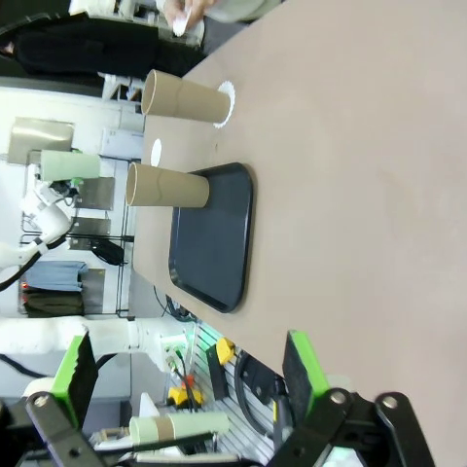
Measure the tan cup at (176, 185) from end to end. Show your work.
Physical size: about 16.7 cm
Opposite edges: (126, 184), (208, 187)
Size in pixels = sqrt((208 - 126)^2 + (187 - 184)^2) = 82 px
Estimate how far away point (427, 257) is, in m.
0.275
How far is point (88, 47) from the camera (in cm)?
204.6
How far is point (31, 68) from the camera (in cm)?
219.4
